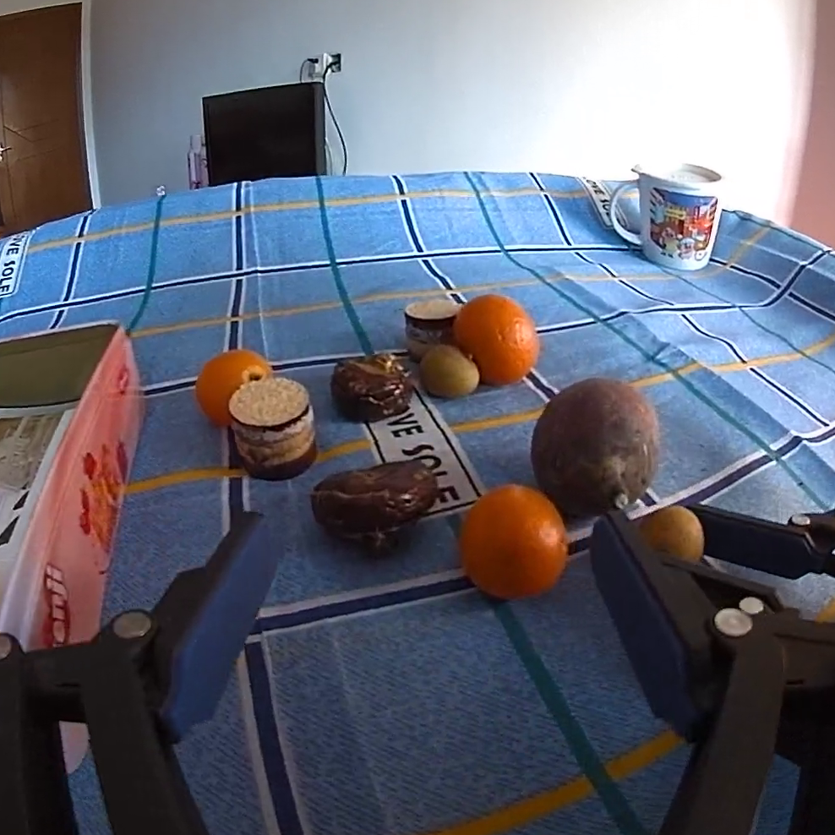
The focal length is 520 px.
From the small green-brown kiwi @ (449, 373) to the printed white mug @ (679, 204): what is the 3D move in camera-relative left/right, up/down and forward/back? 22.7 cm to the right / 16.5 cm up / 18.3 cm forward
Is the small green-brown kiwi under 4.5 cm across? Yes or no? yes
